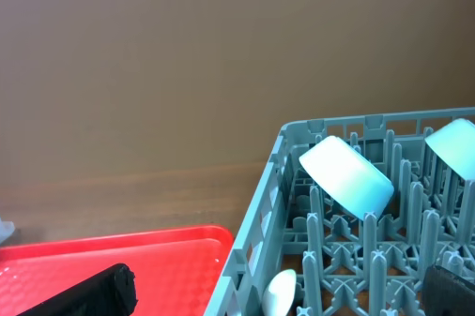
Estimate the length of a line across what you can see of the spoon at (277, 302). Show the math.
True span ≈ 2.7 cm
Edge pixels: (262, 302), (293, 304)
Span in the image = √((293 − 262)² + (304 − 302)²) = 31 px
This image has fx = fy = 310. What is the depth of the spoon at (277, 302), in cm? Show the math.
Distance from the camera = focal length × true span ÷ span in the image = 310 × 2.7 ÷ 31 = 27.0 cm
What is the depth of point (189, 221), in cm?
47.5
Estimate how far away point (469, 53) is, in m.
0.527
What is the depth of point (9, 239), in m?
0.502
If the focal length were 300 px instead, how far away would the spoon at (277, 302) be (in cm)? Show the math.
Distance from the camera = focal length × true span ÷ span in the image = 300 × 2.7 ÷ 31 = 26.1 cm
